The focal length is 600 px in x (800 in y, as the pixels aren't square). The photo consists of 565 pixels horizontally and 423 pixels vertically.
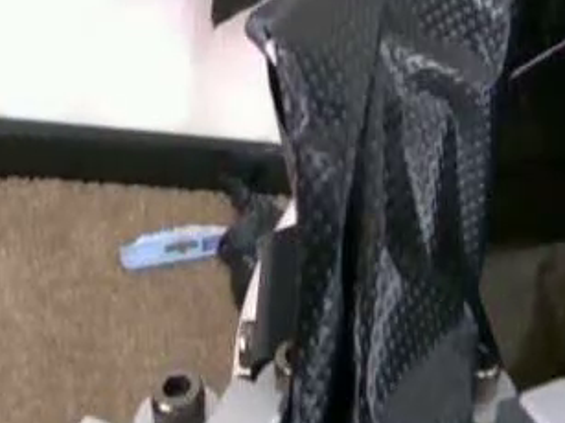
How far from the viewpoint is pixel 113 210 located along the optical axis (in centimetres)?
54.5

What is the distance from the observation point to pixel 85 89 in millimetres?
485

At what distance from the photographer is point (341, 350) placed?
8.8 centimetres

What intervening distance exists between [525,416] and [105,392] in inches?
17.31

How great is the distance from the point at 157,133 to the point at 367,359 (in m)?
0.47

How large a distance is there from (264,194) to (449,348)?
1.666ft

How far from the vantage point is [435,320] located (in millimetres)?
88

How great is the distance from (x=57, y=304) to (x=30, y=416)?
0.238 ft

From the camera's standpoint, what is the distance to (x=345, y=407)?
88 millimetres

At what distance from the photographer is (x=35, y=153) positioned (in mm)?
513

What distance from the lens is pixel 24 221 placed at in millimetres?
515

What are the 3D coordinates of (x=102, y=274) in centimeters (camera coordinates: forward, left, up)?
(51.8, 15.4, -4.1)

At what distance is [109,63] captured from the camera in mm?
472

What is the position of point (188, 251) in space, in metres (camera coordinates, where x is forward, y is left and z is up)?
(0.553, 0.086, -0.028)

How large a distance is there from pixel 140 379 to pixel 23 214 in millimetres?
149

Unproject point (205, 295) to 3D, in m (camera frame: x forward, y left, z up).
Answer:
(0.543, 0.069, -0.057)

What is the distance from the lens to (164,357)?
0.51m
